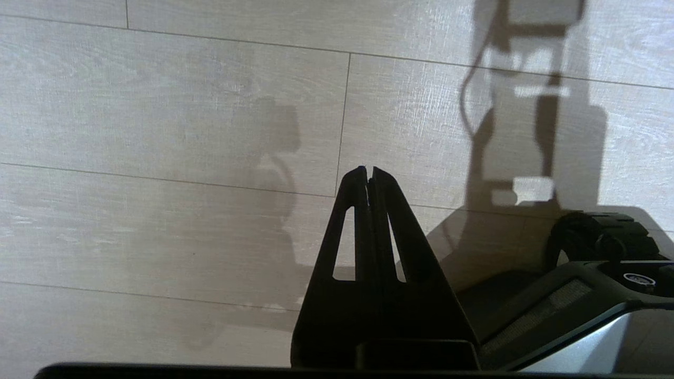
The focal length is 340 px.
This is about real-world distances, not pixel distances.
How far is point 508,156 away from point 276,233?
1.144 ft

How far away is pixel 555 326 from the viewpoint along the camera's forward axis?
0.949 ft

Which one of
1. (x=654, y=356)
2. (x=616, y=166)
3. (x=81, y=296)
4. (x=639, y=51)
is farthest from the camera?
(x=81, y=296)

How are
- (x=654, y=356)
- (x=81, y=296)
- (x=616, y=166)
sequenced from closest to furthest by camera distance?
(x=654, y=356) → (x=616, y=166) → (x=81, y=296)

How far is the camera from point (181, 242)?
20.30 inches

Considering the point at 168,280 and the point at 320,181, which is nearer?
the point at 320,181

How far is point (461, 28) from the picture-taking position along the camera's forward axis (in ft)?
1.403

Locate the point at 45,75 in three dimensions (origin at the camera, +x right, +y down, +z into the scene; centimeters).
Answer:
(-39.1, -15.5, 45.1)

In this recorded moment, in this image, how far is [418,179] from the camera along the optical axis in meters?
0.483

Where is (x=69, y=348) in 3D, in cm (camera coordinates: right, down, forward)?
(-45.6, 26.6, 57.0)

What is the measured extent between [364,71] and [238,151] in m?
0.203

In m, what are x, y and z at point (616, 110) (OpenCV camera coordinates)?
(0.371, -0.108, 0.452)

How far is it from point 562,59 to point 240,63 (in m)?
0.416

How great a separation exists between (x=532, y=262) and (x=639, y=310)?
27.0cm

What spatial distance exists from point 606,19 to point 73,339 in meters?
0.918

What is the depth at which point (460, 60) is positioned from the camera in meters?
0.438

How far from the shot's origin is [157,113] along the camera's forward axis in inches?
18.24

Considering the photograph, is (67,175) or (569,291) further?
(67,175)

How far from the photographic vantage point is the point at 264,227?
507mm

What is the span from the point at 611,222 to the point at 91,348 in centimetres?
79.7

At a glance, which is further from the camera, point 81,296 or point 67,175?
point 81,296

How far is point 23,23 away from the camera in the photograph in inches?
17.04

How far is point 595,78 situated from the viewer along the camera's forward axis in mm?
441
